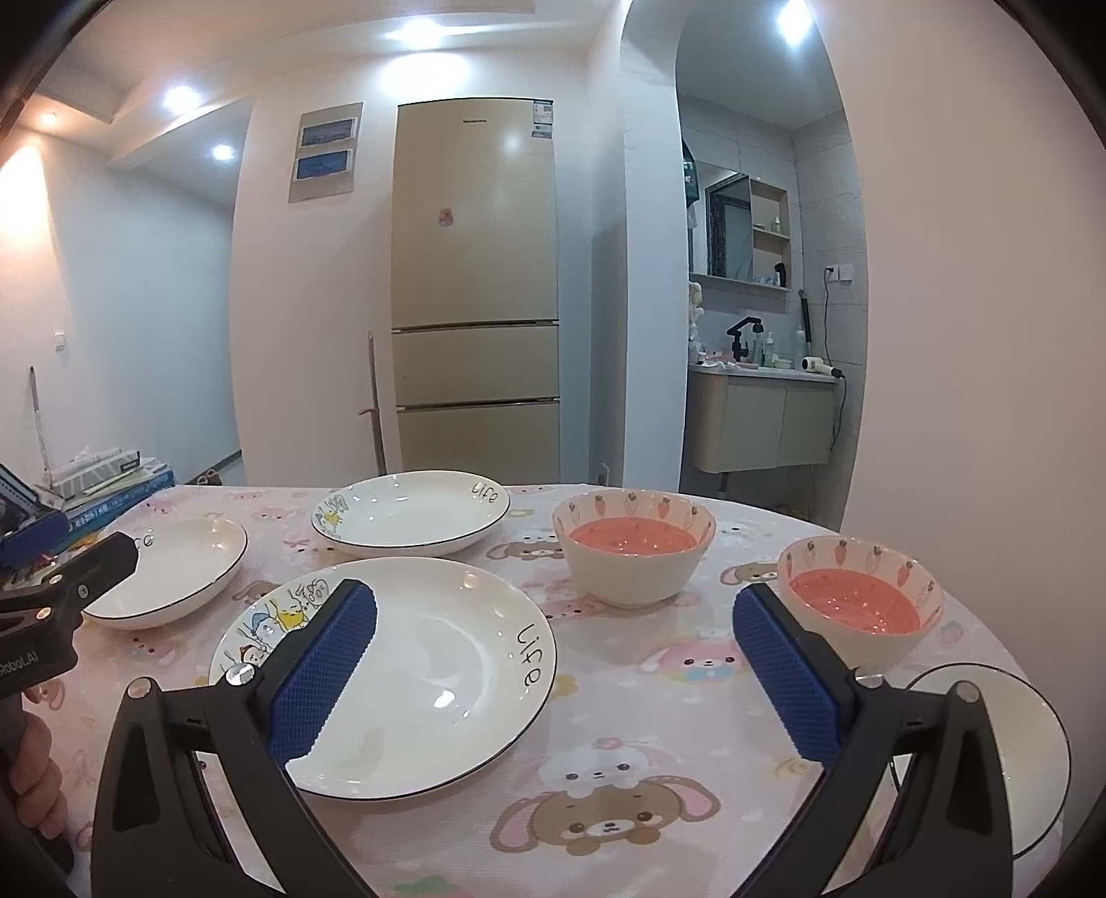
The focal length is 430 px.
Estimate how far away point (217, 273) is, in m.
2.429
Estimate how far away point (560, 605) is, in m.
0.300
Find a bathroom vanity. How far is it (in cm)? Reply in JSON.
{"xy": [751, 419], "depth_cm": 153.8}
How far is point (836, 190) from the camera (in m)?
1.425
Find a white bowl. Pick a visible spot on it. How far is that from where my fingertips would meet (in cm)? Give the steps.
Where the fingertips would meet: pixel (553, 578), depth ≈ 12.9 cm
White bowl: pixel (628, 581), depth ≈ 26.3 cm
Ahead = object depth - fingertip depth = 26.3 - 12.9 = 13.4 cm
Right of the fingertips ≈ 4.9 cm
Down from the fingertips ≈ 4.0 cm
Distance = √(ahead² + right² + down²) = √(13.4² + 4.9² + 4.0²) = 14.8 cm
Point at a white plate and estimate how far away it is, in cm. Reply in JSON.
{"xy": [451, 677], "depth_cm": 21.9}
